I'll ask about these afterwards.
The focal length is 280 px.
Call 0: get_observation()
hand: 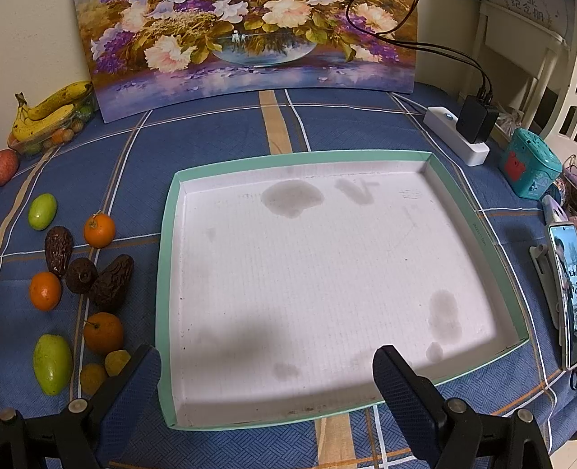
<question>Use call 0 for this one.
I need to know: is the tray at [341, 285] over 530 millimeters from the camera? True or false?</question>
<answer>False</answer>
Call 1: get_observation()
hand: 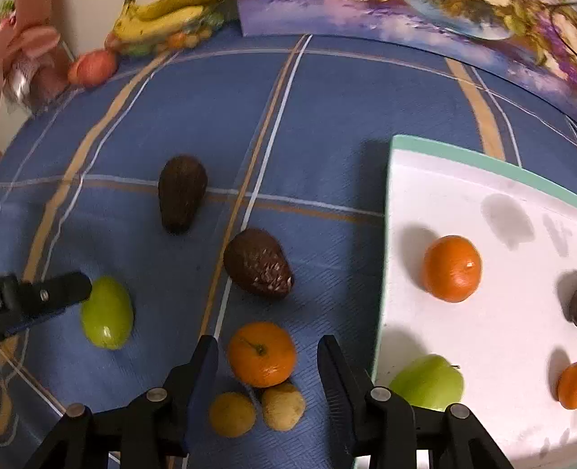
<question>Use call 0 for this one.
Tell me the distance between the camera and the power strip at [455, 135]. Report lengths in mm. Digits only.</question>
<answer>341</answer>
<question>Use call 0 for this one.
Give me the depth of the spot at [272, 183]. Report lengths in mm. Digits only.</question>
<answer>285</answer>
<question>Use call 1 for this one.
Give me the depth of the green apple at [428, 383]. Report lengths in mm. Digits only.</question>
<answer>104</answer>
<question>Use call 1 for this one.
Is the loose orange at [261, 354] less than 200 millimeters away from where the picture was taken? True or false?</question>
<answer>True</answer>
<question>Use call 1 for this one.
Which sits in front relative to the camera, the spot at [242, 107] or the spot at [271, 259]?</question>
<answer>spot at [271, 259]</answer>
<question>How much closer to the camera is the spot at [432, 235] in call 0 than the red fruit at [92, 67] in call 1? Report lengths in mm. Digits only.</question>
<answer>63</answer>
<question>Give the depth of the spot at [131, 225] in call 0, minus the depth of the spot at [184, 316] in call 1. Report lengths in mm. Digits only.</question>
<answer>93</answer>
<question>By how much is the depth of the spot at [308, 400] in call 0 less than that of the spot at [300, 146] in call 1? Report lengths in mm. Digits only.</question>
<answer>52</answer>
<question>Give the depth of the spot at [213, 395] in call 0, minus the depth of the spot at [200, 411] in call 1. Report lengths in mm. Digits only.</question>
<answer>93</answer>
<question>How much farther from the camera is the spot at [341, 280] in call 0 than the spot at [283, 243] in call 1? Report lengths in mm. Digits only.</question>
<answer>40</answer>
